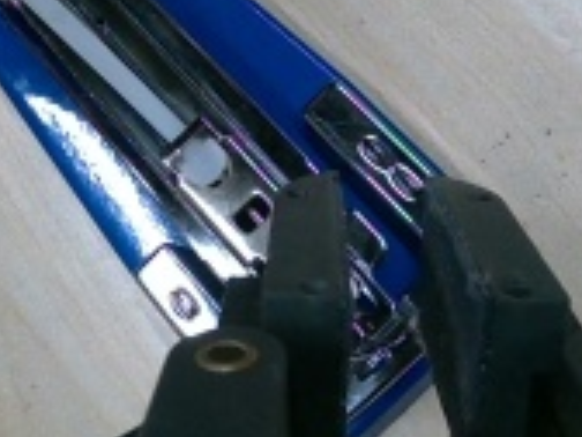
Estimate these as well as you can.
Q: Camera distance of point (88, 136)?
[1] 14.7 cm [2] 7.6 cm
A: 1
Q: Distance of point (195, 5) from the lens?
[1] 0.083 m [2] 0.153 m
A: 2
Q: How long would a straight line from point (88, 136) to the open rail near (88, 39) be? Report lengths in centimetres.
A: 1.8 cm
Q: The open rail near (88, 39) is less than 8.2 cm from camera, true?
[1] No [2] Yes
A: 1
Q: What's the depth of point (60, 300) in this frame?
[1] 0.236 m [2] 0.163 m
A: 2
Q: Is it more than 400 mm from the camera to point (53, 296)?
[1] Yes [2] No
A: 2
